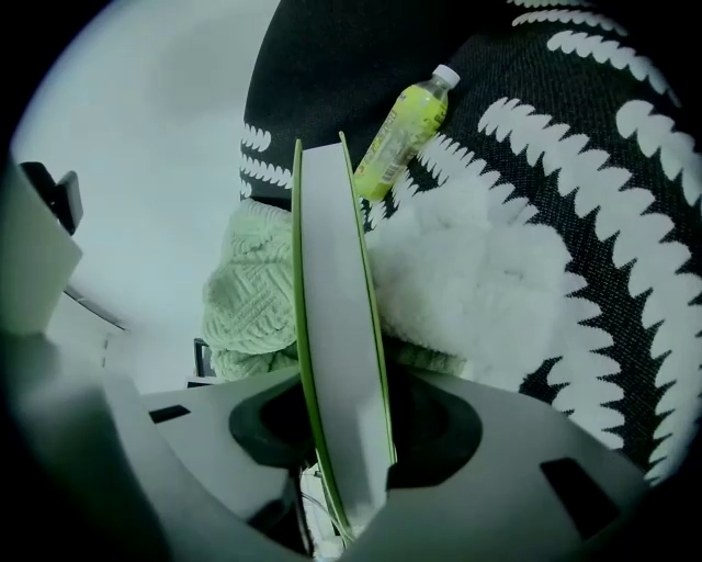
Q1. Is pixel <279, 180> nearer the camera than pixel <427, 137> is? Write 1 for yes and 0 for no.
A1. 0

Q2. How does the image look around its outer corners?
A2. The corners are black because the wide, fisheye-like view is circular.

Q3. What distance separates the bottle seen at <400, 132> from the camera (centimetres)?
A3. 16.6 cm

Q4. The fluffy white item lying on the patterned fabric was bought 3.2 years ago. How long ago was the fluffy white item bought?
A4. It was bought 3.2 years ago.

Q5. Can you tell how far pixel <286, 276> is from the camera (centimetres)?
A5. 25.0 cm

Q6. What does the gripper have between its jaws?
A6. It is holding a thick, upright book-like object with green covers and pale inner edges.

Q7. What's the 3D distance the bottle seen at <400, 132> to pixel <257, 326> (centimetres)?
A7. 34.1 cm

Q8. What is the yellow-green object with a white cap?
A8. A plastic drink bottle

